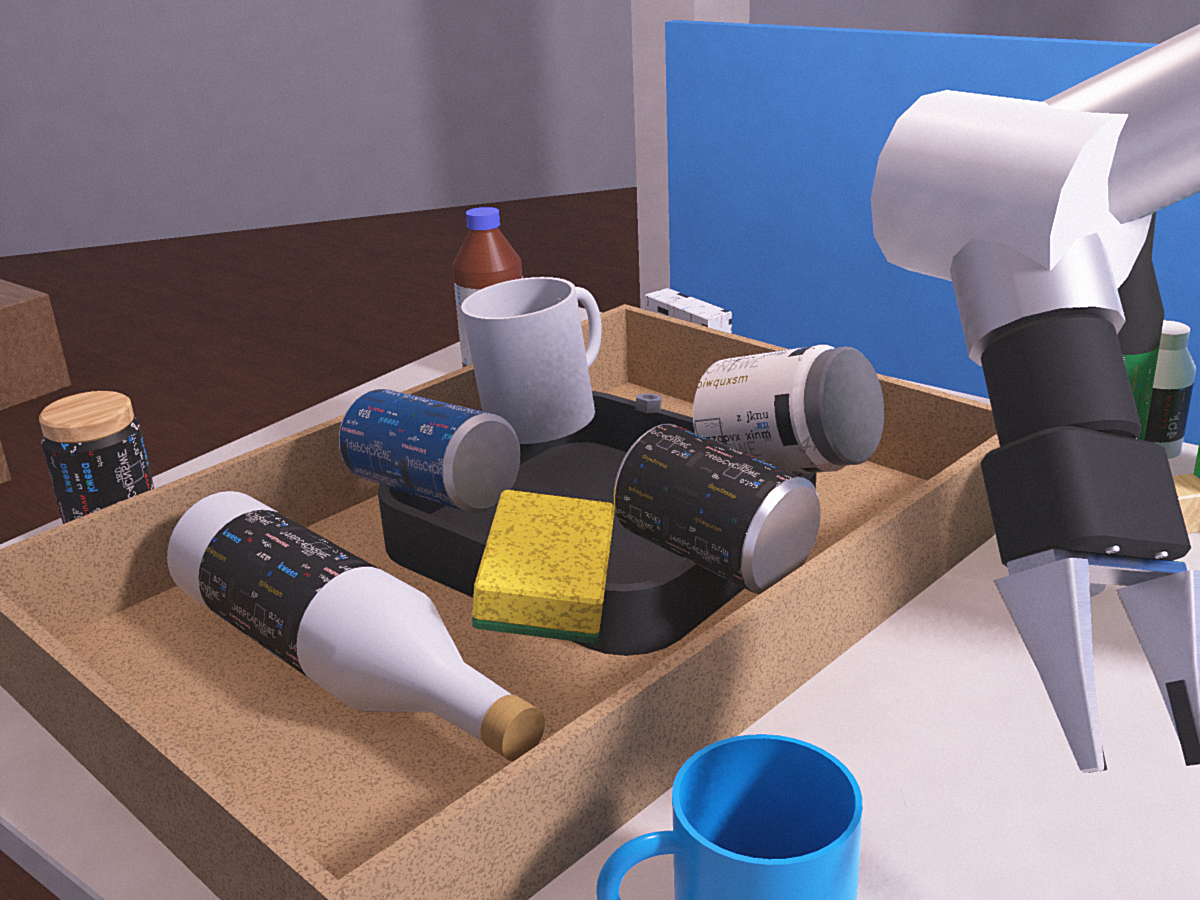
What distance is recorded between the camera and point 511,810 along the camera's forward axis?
1.849 ft

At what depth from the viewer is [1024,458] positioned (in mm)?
491

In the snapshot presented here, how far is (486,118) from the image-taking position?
164.70 inches

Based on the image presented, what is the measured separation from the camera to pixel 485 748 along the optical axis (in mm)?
689

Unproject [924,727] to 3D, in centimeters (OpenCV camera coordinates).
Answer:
(18.2, 15.6, 69.4)

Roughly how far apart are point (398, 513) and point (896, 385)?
386mm

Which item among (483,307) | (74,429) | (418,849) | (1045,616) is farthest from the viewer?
(483,307)

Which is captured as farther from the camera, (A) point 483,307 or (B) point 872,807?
(A) point 483,307

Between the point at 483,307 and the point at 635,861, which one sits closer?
the point at 635,861

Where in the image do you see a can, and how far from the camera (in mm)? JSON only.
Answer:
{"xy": [717, 507], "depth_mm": 717}

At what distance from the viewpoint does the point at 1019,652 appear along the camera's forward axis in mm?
753

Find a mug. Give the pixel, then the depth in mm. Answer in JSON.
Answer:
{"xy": [534, 355], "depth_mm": 894}

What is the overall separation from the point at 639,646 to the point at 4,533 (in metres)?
1.902

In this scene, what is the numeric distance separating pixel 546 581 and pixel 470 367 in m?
0.354

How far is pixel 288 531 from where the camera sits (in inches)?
30.22

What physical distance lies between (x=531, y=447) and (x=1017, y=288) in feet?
1.791

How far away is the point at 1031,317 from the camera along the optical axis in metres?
0.512

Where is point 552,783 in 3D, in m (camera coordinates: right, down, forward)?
(-0.022, 0.156, 0.581)

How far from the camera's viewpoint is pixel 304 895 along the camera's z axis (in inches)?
20.33
